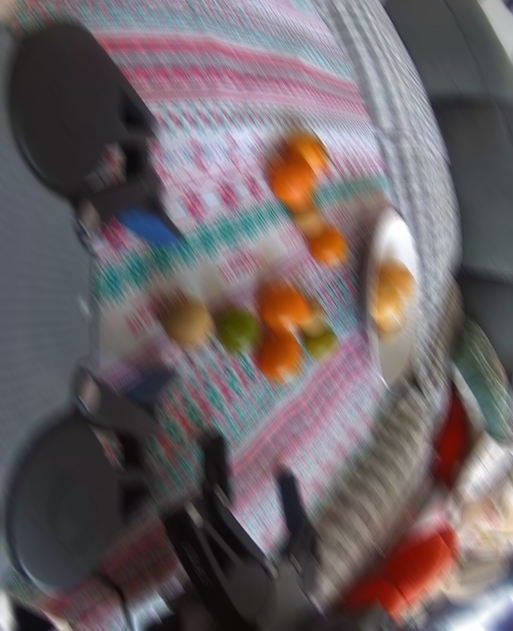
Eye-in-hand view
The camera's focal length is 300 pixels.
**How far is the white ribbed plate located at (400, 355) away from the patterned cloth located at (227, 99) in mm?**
366 millimeters

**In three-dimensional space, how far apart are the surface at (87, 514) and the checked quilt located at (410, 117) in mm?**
545 millimeters

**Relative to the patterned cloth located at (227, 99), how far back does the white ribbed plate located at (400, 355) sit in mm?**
183 millimeters

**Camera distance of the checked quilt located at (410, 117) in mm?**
339 millimeters

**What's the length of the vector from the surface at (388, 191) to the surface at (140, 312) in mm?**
396 millimeters

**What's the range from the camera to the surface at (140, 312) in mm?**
152 millimeters

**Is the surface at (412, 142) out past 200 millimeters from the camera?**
Yes

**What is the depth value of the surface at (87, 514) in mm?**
49 millimeters

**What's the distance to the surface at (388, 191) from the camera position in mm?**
377 millimeters

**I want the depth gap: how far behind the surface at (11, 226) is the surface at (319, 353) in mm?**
207 millimeters

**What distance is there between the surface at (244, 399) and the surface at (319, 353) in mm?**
82 millimeters

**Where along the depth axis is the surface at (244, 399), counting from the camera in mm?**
204 millimeters

